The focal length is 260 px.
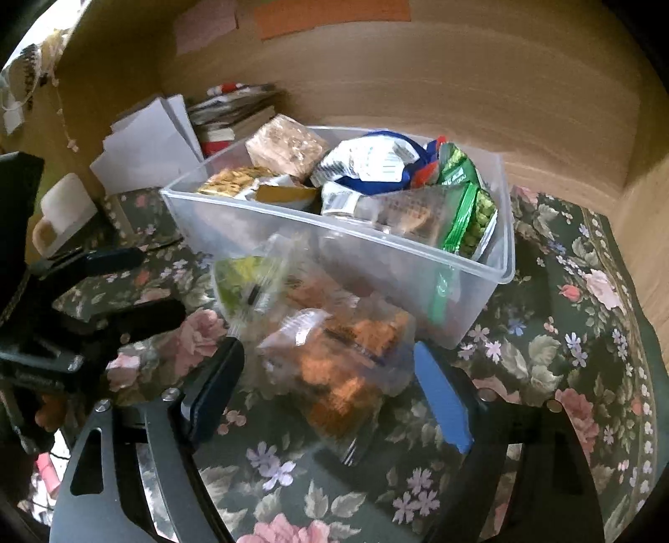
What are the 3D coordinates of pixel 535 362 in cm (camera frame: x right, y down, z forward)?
(13.4, 5.6, 12.1)

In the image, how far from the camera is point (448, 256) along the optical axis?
9.3 centimetres

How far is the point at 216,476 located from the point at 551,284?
0.270 m

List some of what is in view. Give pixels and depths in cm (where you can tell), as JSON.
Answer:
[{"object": "clear plastic bin", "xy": [259, 222]}, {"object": "green jelly cup", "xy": [245, 282]}, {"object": "white-blue bag", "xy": [372, 161], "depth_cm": 14.3}, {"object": "green pack", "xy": [468, 209], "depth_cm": 11.7}]

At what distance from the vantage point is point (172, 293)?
20.3 centimetres

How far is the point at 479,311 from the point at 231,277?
134mm

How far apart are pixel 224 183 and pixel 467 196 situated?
0.507ft

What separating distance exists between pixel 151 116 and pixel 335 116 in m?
0.252

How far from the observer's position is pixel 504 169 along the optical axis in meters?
0.151

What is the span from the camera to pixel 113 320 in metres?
0.086

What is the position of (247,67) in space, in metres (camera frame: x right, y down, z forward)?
(-0.119, -0.306, 0.272)

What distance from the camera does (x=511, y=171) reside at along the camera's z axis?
0.243 metres

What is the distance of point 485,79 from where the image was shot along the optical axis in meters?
0.181

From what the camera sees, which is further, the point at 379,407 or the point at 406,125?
the point at 406,125

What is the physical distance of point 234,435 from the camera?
11.8 centimetres

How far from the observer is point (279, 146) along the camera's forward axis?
171 millimetres

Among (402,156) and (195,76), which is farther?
(195,76)

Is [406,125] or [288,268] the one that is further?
[406,125]
